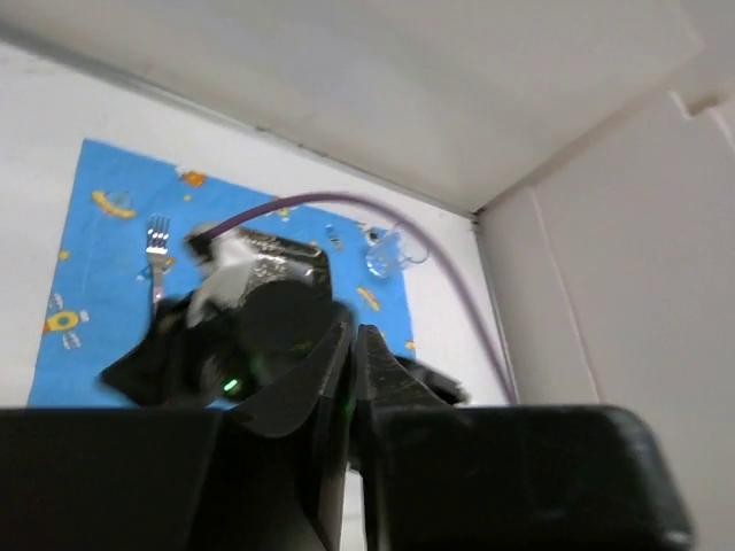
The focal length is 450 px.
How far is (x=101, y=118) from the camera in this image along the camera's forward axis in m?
0.62

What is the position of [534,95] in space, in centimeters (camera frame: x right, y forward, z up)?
(30.4, 82.9, 34.6)

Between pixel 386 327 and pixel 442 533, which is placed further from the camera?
pixel 386 327

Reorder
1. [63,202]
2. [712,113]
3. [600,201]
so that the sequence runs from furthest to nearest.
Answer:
[600,201] → [712,113] → [63,202]

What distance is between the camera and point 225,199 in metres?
0.69

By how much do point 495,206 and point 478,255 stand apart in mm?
158

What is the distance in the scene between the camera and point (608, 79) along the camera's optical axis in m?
0.82

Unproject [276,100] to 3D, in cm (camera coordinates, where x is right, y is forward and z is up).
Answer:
(-16.0, 76.0, 30.8)

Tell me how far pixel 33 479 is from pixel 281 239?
2.261 feet

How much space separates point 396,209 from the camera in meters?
0.95

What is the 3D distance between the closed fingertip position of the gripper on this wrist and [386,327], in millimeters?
641

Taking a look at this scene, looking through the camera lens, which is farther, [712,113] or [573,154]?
[573,154]

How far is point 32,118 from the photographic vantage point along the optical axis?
55.8cm

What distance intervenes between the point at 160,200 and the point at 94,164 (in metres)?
0.09

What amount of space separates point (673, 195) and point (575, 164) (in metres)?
0.22

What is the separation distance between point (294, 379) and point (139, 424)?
2.44 inches

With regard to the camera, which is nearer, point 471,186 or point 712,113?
point 712,113

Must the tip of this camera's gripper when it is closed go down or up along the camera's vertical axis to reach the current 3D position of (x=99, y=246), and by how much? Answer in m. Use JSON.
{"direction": "up", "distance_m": 0.060}

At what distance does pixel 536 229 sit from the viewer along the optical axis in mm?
1040

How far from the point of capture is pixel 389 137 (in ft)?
2.88

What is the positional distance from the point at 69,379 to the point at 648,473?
567mm

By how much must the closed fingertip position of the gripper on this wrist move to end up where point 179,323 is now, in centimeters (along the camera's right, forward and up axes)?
(-13.0, 16.9, -1.3)

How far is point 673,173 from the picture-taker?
2.687 ft

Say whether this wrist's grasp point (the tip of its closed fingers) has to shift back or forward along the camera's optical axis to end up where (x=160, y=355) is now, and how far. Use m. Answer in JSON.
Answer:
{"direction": "forward", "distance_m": 0.163}

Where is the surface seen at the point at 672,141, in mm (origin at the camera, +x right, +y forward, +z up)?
(563, 829, 262)

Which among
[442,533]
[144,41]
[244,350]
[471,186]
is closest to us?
[442,533]

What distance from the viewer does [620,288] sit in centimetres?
86.6
